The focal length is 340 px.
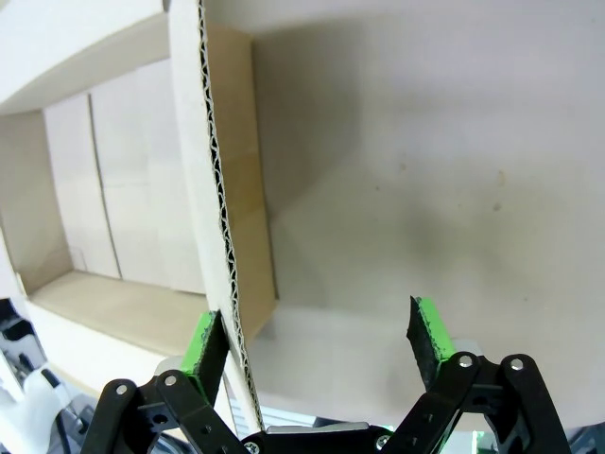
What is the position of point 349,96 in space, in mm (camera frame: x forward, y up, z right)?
(251, 107, 33)

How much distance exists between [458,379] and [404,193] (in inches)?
7.54

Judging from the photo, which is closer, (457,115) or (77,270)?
(457,115)

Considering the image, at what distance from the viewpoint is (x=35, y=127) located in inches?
14.07

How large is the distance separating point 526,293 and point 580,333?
8.0 centimetres

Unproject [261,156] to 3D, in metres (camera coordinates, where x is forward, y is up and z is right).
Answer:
(0.291, 0.066, -0.040)

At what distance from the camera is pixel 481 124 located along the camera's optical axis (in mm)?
223

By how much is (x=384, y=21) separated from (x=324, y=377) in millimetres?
338

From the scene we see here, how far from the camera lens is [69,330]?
11.06 inches

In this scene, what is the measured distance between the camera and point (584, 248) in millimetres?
216

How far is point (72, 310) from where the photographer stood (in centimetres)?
29.9

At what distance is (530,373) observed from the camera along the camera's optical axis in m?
0.081

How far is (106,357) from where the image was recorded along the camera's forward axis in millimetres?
265

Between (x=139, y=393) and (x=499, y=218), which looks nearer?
(x=139, y=393)

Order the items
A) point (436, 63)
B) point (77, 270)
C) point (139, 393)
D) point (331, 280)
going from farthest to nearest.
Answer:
point (77, 270), point (331, 280), point (436, 63), point (139, 393)

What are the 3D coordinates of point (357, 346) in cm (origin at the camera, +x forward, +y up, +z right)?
(31.5, -10.9, 4.9)

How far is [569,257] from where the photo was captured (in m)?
0.223

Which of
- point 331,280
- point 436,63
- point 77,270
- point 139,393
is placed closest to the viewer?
point 139,393

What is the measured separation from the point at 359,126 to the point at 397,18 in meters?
0.093

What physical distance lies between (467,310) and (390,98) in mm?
186

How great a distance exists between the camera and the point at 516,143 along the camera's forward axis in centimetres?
21.7

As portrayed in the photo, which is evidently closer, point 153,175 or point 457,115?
point 457,115

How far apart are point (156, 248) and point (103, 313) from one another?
9.9 centimetres
